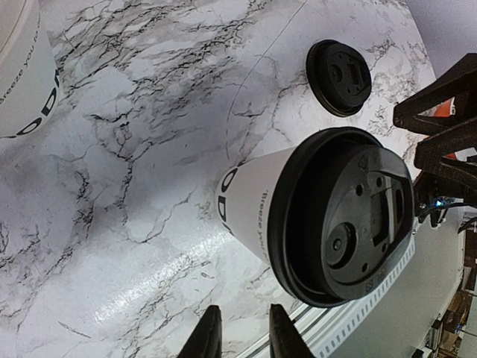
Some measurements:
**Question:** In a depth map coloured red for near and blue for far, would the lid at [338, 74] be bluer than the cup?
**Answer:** Yes.

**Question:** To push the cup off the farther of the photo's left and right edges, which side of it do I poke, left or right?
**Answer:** Right.

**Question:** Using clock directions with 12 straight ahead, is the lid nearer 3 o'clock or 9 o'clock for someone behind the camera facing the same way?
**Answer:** 3 o'clock.

